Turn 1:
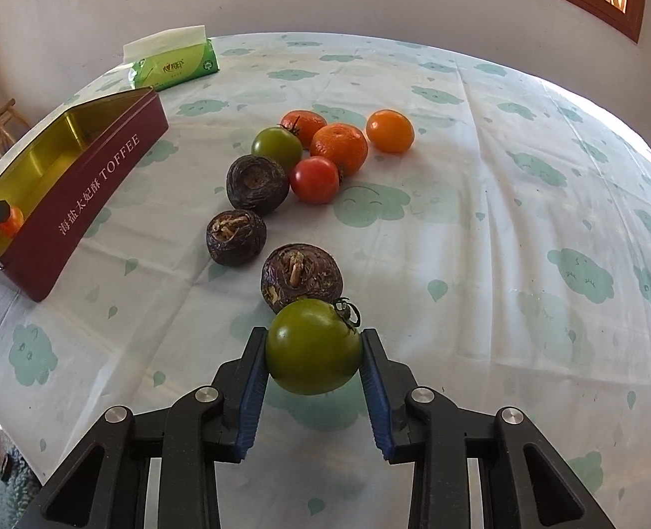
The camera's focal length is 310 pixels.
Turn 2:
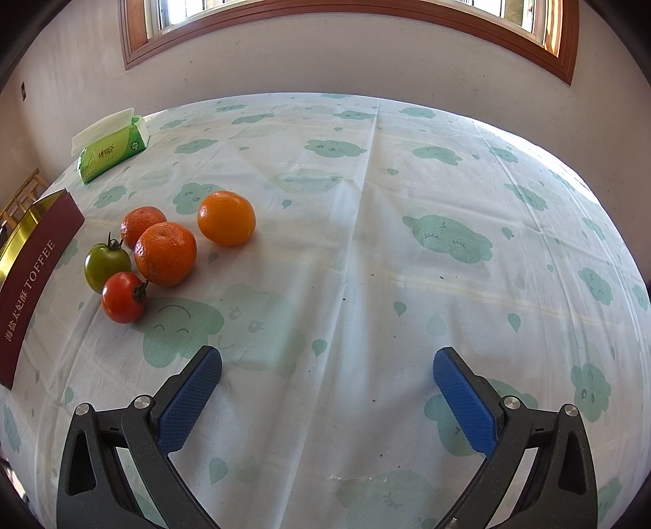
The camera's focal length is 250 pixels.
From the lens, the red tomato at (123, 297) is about 4.1 in away.
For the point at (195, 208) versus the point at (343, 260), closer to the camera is the point at (343, 260).
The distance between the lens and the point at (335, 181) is 7.9 in.
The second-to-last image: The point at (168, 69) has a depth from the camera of 13.3 in.
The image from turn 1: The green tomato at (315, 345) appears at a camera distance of 3.8 in.
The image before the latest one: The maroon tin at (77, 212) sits 7.2 in from the camera.
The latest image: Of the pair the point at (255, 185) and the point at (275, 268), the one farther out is the point at (255, 185).
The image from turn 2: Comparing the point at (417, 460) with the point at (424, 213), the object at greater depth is the point at (424, 213).
